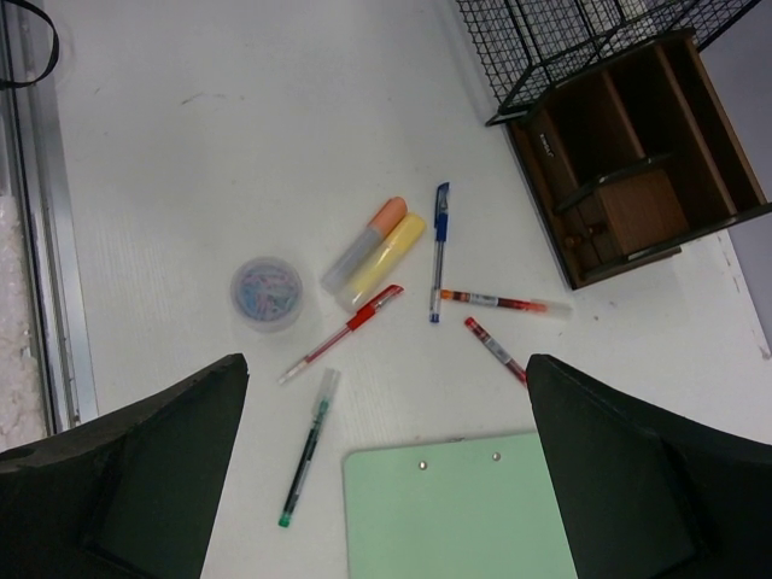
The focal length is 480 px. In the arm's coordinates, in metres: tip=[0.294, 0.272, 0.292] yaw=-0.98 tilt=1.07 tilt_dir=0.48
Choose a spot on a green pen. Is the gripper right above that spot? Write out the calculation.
Green pen: pixel (331, 379)
Where the gripper would land: (326, 387)
Gap right in the image ≈ 0.004 m
Gap up in the image ≈ 0.008 m
Image right, in the arm's axes = (cos(yaw), sin(yaw)) = (cos(-0.98), sin(-0.98)) = (0.557, -0.830)
Image up, in the arm's axes = (-sin(yaw), cos(yaw)) = (0.830, 0.557)
Move = gap right × image right + gap up × image up = 0.004 × (0.557, -0.830) + 0.008 × (0.830, 0.557) = (0.009, 0.001) m
Target = tip + move = (0.294, 0.272) + (0.009, 0.001) = (0.303, 0.273) m
Distance to move = √(0.009² + 0.001²) = 0.009 m
Lined up (within 0.02 m)? 0.009 < 0.02, so yes
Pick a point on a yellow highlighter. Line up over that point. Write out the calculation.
Yellow highlighter: pixel (405, 234)
Where the gripper would land: (326, 387)
Gap right in the image ≈ 0.073 m
Gap up in the image ≈ 0.147 m
Image right, in the arm's axes = (cos(yaw), sin(yaw)) = (cos(-0.98), sin(-0.98)) = (0.557, -0.830)
Image up, in the arm's axes = (-sin(yaw), cos(yaw)) = (0.830, 0.557)
Move = gap right × image right + gap up × image up = 0.073 × (0.557, -0.830) + 0.147 × (0.830, 0.557) = (0.163, 0.021) m
Target = tip + move = (0.294, 0.272) + (0.163, 0.021) = (0.457, 0.293) m
Distance to move = √(0.163² + 0.021²) = 0.164 m
Lined up already (within 0.02 m)? 0.164 ≥ 0.02, so no
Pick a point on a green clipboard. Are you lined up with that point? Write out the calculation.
Green clipboard: pixel (465, 509)
Where the gripper would land: (326, 387)
Gap right in the image ≈ 0.130 m
Gap up in the image ≈ -0.113 m
Image right, in the arm's axes = (cos(yaw), sin(yaw)) = (cos(-0.98), sin(-0.98)) = (0.557, -0.830)
Image up, in the arm's axes = (-sin(yaw), cos(yaw)) = (0.830, 0.557)
Move = gap right × image right + gap up × image up = 0.130 × (0.557, -0.830) + (-0.113) × (0.830, 0.557) = (-0.021, -0.171) m
Target = tip + move = (0.294, 0.272) + (-0.021, -0.171) = (0.273, 0.101) m
Distance to move = √((-0.021)² + (-0.171)²) = 0.172 m
Lined up (within 0.02 m)? 0.172 ≥ 0.02, so no
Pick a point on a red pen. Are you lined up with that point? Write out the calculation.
Red pen: pixel (370, 308)
Where the gripper would land: (326, 387)
Gap right in the image ≈ 0.041 m
Gap up in the image ≈ 0.075 m
Image right, in the arm's axes = (cos(yaw), sin(yaw)) = (cos(-0.98), sin(-0.98)) = (0.557, -0.830)
Image up, in the arm's axes = (-sin(yaw), cos(yaw)) = (0.830, 0.557)
Move = gap right × image right + gap up × image up = 0.041 × (0.557, -0.830) + 0.075 × (0.830, 0.557) = (0.085, 0.008) m
Target = tip + move = (0.294, 0.272) + (0.085, 0.008) = (0.379, 0.280) m
Distance to move = √(0.085² + 0.008²) = 0.085 m
Lined up (within 0.02 m)? 0.085 ≥ 0.02, so no
